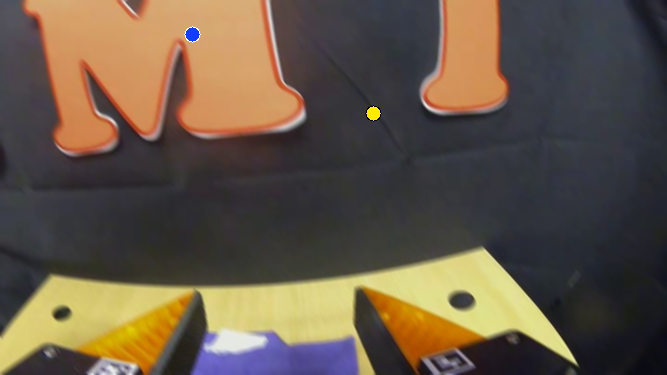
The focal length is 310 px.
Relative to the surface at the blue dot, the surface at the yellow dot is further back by 10.8 cm.
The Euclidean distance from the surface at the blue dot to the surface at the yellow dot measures 23.6 cm.
